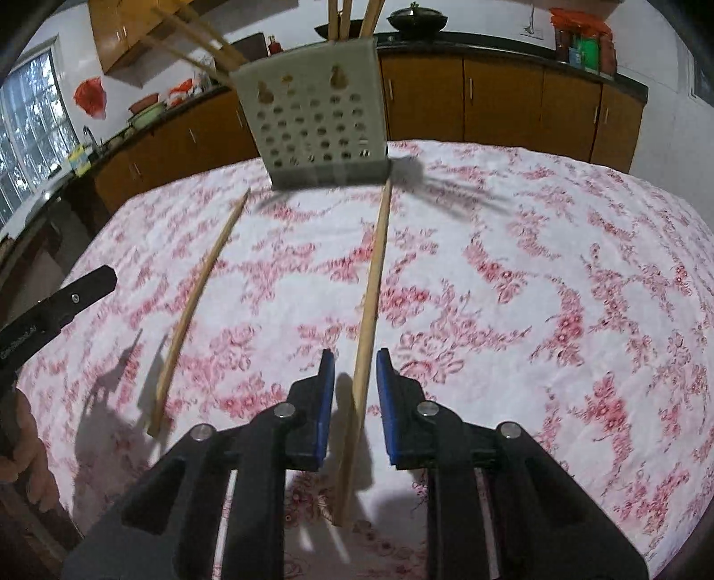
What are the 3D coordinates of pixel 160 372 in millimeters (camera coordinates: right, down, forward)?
(-140, 59, 154)

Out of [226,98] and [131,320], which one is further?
[226,98]

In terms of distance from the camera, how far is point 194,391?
0.14 metres

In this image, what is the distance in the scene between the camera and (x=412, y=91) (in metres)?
1.02

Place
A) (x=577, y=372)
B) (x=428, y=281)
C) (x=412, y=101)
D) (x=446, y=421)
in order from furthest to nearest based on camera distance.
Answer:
1. (x=412, y=101)
2. (x=428, y=281)
3. (x=577, y=372)
4. (x=446, y=421)

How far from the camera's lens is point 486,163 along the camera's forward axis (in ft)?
0.87

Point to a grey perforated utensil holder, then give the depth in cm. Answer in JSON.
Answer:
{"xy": [319, 130], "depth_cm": 22.1}

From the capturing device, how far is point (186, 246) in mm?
248

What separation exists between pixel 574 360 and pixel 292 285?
18.9 centimetres

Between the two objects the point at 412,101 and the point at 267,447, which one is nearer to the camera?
the point at 267,447

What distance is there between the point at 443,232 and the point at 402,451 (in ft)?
0.56

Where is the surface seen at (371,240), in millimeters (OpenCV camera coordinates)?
(12, -38, 204)

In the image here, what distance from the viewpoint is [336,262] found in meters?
0.19

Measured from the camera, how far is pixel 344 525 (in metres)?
0.09

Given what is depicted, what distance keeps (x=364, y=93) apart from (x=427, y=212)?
117 millimetres

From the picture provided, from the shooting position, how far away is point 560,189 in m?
0.22

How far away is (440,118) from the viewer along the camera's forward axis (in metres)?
1.11

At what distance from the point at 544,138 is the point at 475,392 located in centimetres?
155.3
